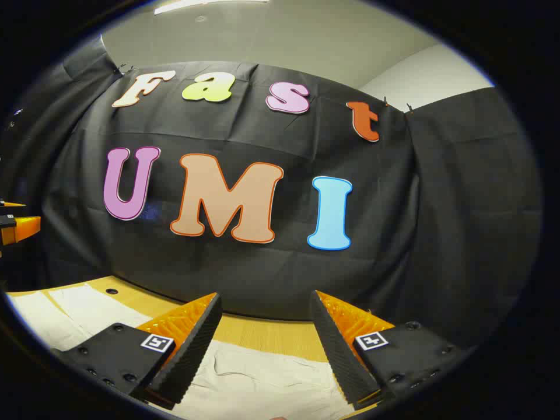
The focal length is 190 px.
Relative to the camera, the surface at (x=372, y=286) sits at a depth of 61.6 centimetres.
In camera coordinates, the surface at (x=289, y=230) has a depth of 60.3 centimetres.
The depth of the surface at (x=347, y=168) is 65.8 centimetres.
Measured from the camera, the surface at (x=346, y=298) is 59.5 centimetres away.
